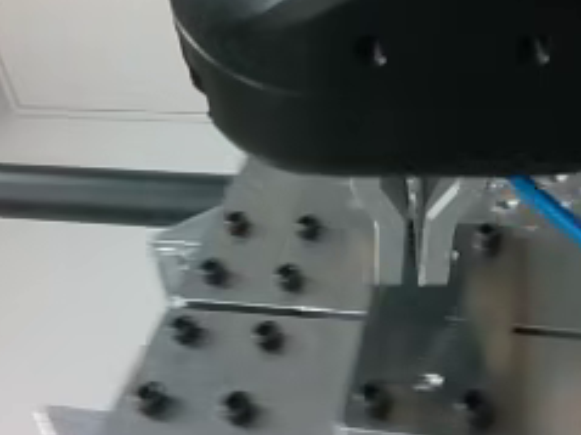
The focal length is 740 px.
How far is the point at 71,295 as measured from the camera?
1330 millimetres

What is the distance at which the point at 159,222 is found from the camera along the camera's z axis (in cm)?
39.0

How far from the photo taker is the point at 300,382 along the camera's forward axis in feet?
0.79

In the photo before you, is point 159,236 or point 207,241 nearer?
point 207,241

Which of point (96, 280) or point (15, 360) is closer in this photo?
point (15, 360)

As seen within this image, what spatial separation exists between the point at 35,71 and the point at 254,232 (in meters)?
1.57

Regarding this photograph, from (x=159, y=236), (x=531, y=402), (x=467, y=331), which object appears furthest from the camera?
(x=159, y=236)

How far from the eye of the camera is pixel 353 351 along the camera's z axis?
0.812 ft

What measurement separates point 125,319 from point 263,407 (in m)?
1.06

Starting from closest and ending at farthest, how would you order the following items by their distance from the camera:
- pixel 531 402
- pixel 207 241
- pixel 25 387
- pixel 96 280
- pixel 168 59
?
pixel 531 402 < pixel 207 241 < pixel 25 387 < pixel 96 280 < pixel 168 59

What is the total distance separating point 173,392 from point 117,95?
1.55 metres

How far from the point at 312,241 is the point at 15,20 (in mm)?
1542

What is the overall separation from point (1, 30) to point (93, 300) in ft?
2.37

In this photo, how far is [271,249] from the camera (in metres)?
0.29

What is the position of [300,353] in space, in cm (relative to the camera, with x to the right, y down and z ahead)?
(0.3, 4.6, 25.0)

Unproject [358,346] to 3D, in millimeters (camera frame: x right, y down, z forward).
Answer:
(22, 43, 243)

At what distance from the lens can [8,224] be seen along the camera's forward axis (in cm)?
151.5

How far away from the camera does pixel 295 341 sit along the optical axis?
25.5cm

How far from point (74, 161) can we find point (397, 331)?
4.848ft

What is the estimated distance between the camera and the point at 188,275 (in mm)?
288

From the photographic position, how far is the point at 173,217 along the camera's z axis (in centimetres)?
38.5

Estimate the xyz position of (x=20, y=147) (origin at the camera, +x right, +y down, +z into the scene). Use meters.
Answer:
(-0.593, -0.155, 1.706)

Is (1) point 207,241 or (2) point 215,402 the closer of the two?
(2) point 215,402
